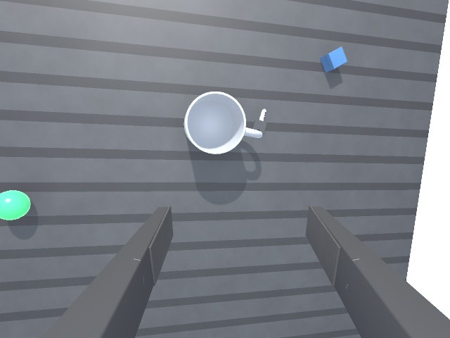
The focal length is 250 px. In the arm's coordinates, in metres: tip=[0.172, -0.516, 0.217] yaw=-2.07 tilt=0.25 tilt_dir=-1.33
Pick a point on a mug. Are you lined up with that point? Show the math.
Mug: pixel (216, 122)
Going straight down, the gripper lands at: (195, 155)
Error right in the image ≈ 0.037 m
Error up in the image ≈ 0.055 m
Image right, in the arm's axes = (cos(yaw), sin(yaw)) = (cos(-2.07), sin(-2.07)) = (-0.479, -0.878)
Image up, in the arm's axes = (-sin(yaw), cos(yaw)) = (0.878, -0.479)
Move = error right × image right + error up × image up = 0.037 × (-0.479, -0.878) + 0.055 × (0.878, -0.479) = (0.031, -0.059) m
Goal = tip + move = (0.172, -0.516) + (0.031, -0.059) = (0.203, -0.575) m
Distance to move = √(0.031² + (-0.059)²) = 0.067 m
Lined up (within 0.02 m)? 0.067 ≥ 0.02, so no
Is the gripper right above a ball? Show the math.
Ball: pixel (13, 205)
Going straight down, the gripper lands at: (195, 155)
Error right in the image ≈ -0.256 m
Error up in the image ≈ -0.061 m
Image right, in the arm's axes = (cos(yaw), sin(yaw)) = (cos(-2.07), sin(-2.07)) = (-0.479, -0.878)
Image up, in the arm's axes = (-sin(yaw), cos(yaw)) = (0.878, -0.479)
Move = error right × image right + error up × image up = -0.256 × (-0.479, -0.878) + (-0.061) × (0.878, -0.479) = (0.069, 0.254) m
Goal = tip + move = (0.172, -0.516) + (0.069, 0.254) = (0.241, -0.262) m
Distance to move = √(0.069² + 0.254²) = 0.263 m
Lined up (within 0.02 m)? 0.263 ≥ 0.02, so no
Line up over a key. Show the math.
Key: pixel (260, 122)
Going straight down, the gripper lands at: (195, 155)
Error right in the image ≈ 0.114 m
Error up in the image ≈ 0.056 m
Image right, in the arm's axes = (cos(yaw), sin(yaw)) = (cos(-2.07), sin(-2.07)) = (-0.479, -0.878)
Image up, in the arm's axes = (-sin(yaw), cos(yaw)) = (0.878, -0.479)
Move = error right × image right + error up × image up = 0.114 × (-0.479, -0.878) + 0.056 × (0.878, -0.479) = (-0.005, -0.127) m
Goal = tip + move = (0.172, -0.516) + (-0.005, -0.127) = (0.167, -0.643) m
Distance to move = √((-0.005)² + (-0.127)²) = 0.127 m
Lined up to begin with (within 0.02 m)? 0.127 ≥ 0.02, so no
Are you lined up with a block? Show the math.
Block: pixel (333, 60)
Going straight down, the gripper lands at: (195, 155)
Error right in the image ≈ 0.231 m
Error up in the image ≈ 0.159 m
Image right, in the arm's axes = (cos(yaw), sin(yaw)) = (cos(-2.07), sin(-2.07)) = (-0.479, -0.878)
Image up, in the arm's axes = (-sin(yaw), cos(yaw)) = (0.878, -0.479)
Move = error right × image right + error up × image up = 0.231 × (-0.479, -0.878) + 0.159 × (0.878, -0.479) = (0.029, -0.279) m
Goal = tip + move = (0.172, -0.516) + (0.029, -0.279) = (0.201, -0.795) m
Distance to move = √(0.029² + (-0.279)²) = 0.281 m
Lined up (within 0.02 m)? 0.281 ≥ 0.02, so no
